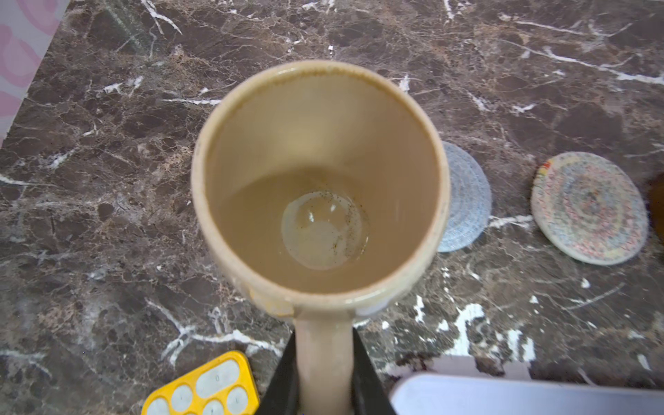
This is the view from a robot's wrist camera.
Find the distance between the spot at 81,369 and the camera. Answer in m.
0.194m
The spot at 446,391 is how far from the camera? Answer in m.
0.188m
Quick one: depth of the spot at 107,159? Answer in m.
0.241m
